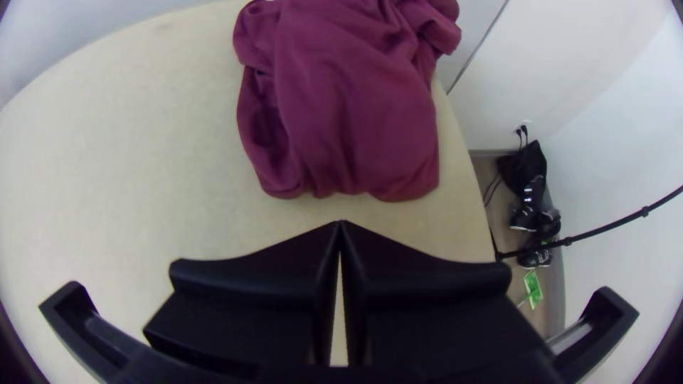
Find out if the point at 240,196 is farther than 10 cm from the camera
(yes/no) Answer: yes
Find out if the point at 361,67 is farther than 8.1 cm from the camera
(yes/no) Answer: yes
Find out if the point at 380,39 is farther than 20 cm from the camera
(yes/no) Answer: no
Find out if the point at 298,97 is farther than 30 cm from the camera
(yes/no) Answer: no
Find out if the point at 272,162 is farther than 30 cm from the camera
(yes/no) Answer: no
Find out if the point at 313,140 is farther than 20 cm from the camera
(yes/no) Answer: no
